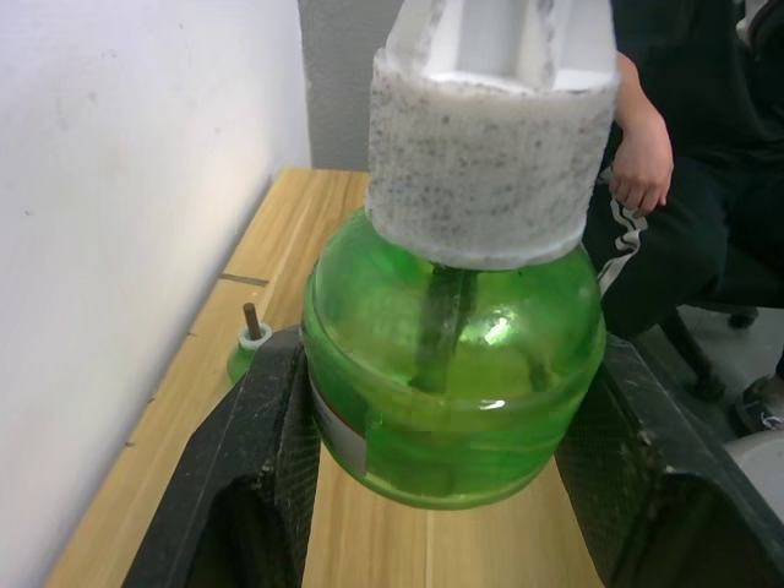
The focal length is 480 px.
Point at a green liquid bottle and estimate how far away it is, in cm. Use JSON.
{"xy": [496, 397], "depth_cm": 5.9}
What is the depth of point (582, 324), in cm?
6.3
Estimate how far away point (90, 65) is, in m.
0.261
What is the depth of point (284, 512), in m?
0.062
